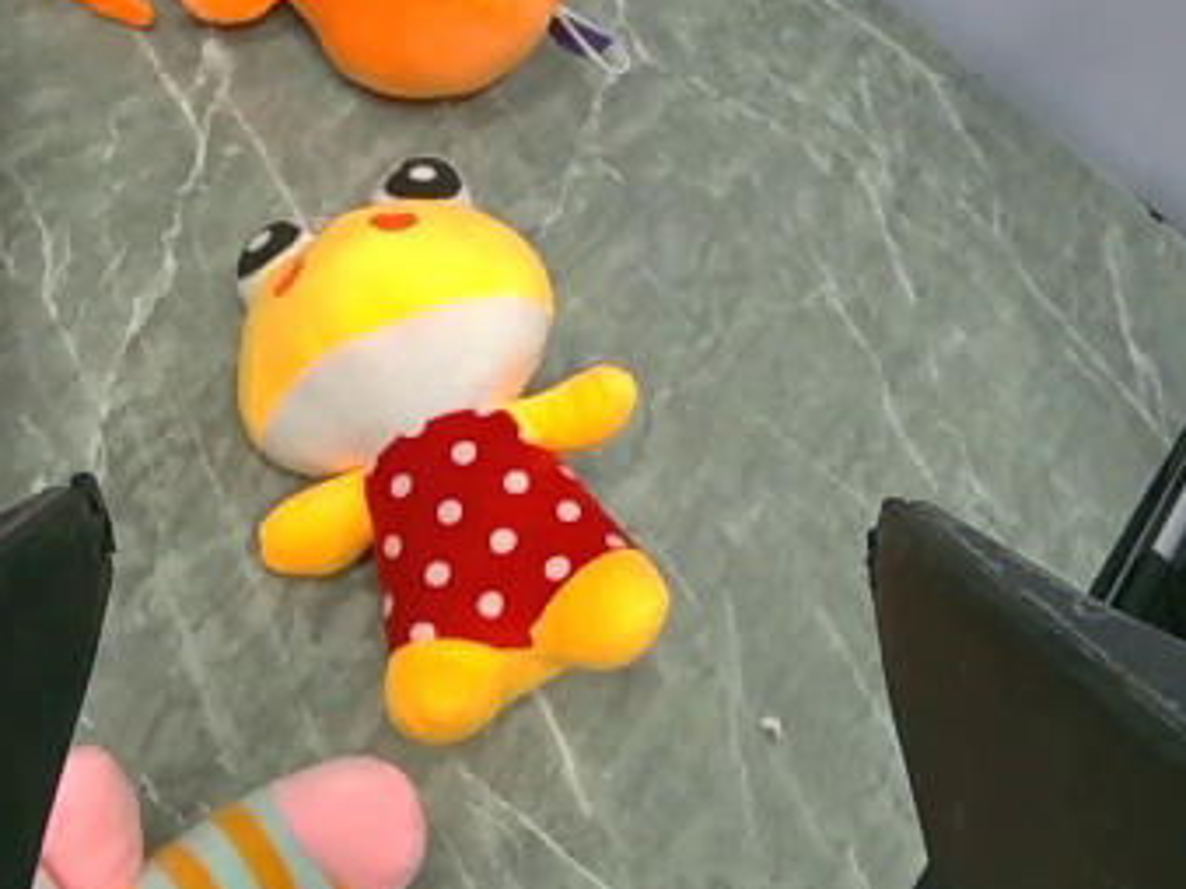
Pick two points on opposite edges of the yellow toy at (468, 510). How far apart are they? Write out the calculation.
Physical size ≈ 16.8 cm
Edge pixels: (335, 222), (546, 680)
Apparent size = √((546 − 335)² + (680 − 222)²) = 504 px
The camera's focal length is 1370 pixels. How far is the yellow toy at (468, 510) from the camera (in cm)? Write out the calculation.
Distance = focal length × physical size ÷ apparent size = 1370 × 16.8 ÷ 504 = 45.7 cm
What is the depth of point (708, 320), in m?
0.604
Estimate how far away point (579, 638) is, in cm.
42.5
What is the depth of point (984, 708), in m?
0.111
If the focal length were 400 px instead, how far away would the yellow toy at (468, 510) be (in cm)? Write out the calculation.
Distance = focal length × physical size ÷ apparent size = 400 × 16.8 ÷ 504 = 13.3 cm
